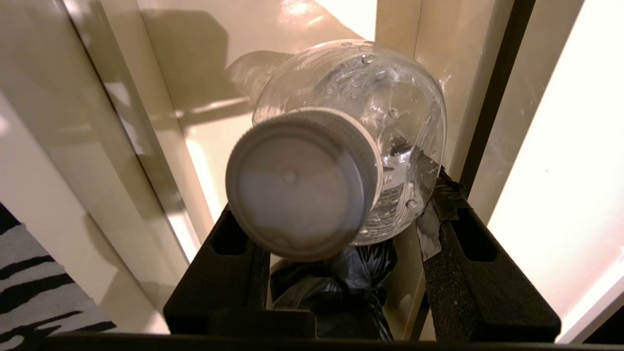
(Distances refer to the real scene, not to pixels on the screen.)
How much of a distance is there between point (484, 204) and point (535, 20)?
0.299 ft

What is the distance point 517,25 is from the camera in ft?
0.422

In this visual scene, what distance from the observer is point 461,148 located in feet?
0.588

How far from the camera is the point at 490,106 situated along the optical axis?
15.3 cm

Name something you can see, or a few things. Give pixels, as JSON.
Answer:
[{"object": "pale screw cap", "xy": [300, 183]}, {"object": "clear plastic bottle", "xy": [384, 112]}]

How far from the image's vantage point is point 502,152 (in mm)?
151

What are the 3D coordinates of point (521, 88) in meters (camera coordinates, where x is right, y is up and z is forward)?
(0.089, 0.038, 0.133)

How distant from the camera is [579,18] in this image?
0.106m

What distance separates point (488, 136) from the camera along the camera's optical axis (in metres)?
0.158

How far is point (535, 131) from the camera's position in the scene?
0.135 metres

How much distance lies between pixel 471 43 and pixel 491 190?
77mm

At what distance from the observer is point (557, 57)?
0.115m

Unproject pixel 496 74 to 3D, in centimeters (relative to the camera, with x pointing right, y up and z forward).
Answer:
(8.6, 4.8, 14.5)
